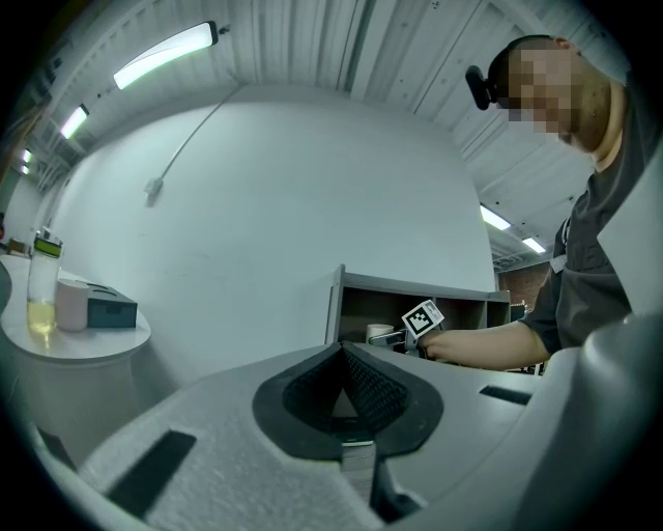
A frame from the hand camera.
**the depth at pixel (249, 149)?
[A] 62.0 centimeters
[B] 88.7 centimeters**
A

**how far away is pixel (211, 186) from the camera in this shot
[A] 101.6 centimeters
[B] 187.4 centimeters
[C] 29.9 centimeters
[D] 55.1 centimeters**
D

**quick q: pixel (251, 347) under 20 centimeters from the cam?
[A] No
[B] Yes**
A

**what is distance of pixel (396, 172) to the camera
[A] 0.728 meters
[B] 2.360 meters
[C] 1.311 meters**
A

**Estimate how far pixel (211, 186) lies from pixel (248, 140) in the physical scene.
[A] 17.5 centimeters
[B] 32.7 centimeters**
B

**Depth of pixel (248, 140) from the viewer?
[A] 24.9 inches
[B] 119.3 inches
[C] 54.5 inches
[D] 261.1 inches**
A

